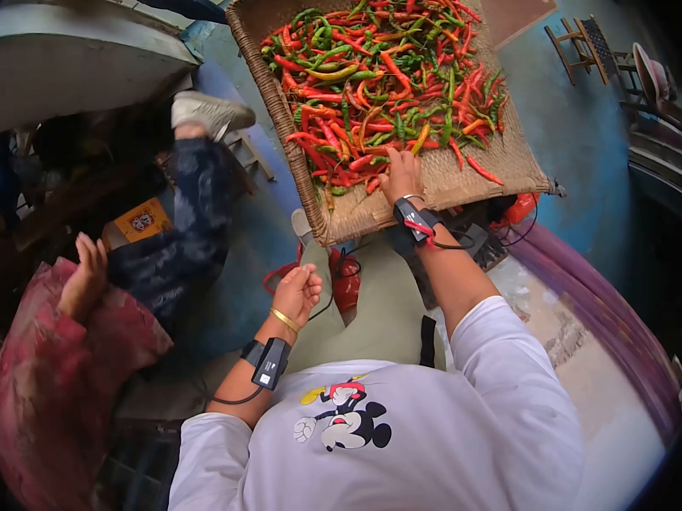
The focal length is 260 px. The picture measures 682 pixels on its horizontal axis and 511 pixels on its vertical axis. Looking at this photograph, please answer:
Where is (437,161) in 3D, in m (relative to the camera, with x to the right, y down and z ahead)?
(0.234, -0.224, 0.572)

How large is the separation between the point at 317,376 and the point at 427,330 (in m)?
0.221

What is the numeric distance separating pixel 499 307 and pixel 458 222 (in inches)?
20.62

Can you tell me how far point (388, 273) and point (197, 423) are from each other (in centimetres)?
54.8

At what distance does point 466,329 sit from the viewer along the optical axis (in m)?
0.267

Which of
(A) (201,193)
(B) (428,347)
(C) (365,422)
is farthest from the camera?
(A) (201,193)

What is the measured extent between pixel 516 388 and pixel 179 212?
25.25 inches

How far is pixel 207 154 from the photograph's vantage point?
0.492m

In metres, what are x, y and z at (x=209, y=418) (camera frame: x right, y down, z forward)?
(-0.165, 0.216, 0.263)

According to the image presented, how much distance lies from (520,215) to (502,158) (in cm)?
48.2

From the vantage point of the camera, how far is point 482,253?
0.785 m

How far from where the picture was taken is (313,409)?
0.820 feet

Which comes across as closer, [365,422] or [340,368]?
[365,422]

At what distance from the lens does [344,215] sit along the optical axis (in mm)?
560

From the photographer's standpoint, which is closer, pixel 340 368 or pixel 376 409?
pixel 376 409

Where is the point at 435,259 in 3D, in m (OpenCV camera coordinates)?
(0.128, 0.006, 0.340)

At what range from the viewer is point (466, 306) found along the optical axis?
0.301 m

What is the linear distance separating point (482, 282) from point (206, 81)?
1050 mm

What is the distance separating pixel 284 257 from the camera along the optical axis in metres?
1.090

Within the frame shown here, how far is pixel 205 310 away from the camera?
3.804 ft

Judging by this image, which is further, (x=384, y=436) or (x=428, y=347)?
(x=428, y=347)

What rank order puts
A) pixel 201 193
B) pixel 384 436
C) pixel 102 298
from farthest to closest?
pixel 201 193, pixel 102 298, pixel 384 436

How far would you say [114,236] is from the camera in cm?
78.2
